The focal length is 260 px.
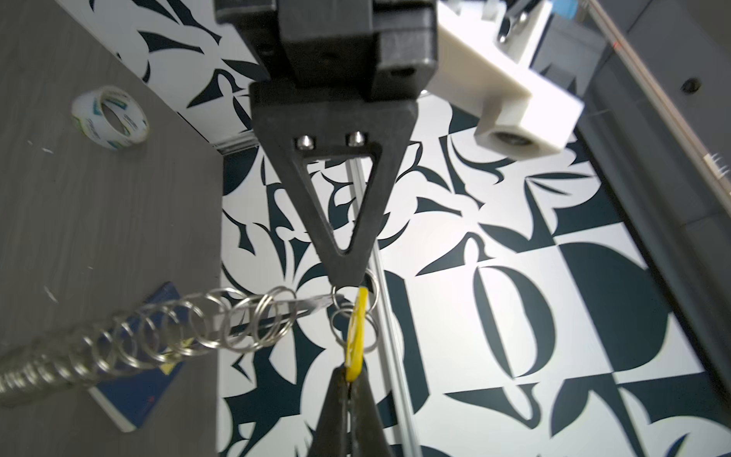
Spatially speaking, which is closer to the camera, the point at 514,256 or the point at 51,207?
the point at 51,207

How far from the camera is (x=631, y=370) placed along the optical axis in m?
0.51

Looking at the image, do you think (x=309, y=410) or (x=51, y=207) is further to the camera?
(x=309, y=410)

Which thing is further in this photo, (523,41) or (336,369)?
(523,41)

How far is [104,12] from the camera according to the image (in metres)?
0.47

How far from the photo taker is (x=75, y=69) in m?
0.40

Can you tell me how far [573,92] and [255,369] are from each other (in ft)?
2.31

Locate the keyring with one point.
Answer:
(155, 338)

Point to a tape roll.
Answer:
(110, 117)

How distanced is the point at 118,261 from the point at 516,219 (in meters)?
0.79

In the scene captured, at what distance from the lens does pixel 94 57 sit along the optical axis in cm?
43.3

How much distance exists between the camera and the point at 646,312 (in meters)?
0.54

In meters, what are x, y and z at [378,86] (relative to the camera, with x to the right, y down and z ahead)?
(0.004, -0.047, 0.092)

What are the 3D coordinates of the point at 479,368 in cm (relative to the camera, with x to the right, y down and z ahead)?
(23.2, 26.8, 54.5)

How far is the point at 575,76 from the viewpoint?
11.6 centimetres

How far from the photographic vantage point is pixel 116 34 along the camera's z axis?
0.50 meters

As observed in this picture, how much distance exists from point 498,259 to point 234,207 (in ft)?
2.35

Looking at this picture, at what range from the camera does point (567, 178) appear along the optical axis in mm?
643

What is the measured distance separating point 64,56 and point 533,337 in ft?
3.14

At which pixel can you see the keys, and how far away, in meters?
(356, 338), 0.090 meters
